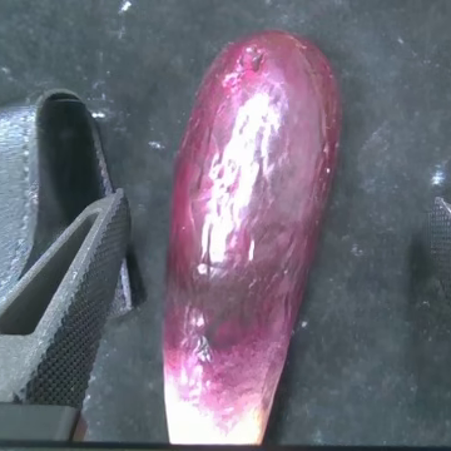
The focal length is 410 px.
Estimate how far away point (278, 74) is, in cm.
10.7
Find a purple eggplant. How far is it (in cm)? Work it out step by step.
Location: (243, 226)
Endpoints: (171, 225), (313, 255)
Span in pixels = √((313 - 171)² + (255 - 225)²) = 145 px
Physical span ≈ 4.1 cm
Distance from the camera = focal length × physical span / span in pixels = 410 × 4.1 / 145 = 11.6 cm
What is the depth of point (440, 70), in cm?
13.9
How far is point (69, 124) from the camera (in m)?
0.12
